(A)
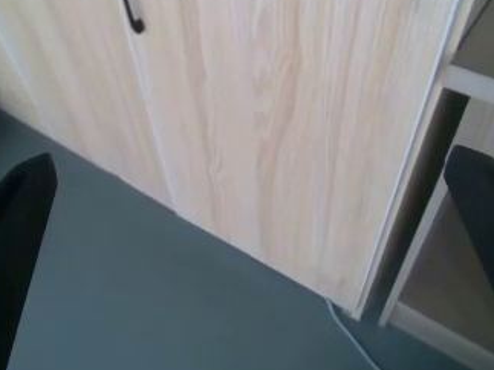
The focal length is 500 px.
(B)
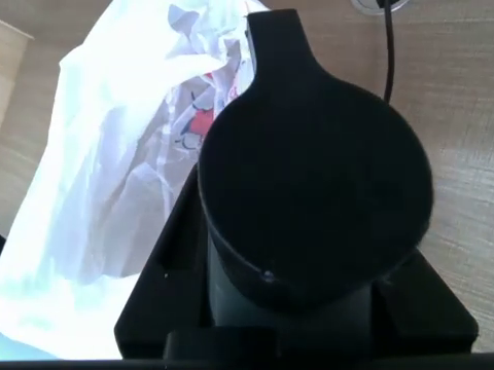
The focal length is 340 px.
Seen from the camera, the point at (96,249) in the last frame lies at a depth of 34.5 cm.
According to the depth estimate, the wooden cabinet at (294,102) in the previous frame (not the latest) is 65.8 cm from the camera.
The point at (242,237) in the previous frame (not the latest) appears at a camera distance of 101.9 cm.
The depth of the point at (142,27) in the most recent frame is 24.7 cm.
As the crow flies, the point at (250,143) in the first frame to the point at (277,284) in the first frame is 46.0 cm.
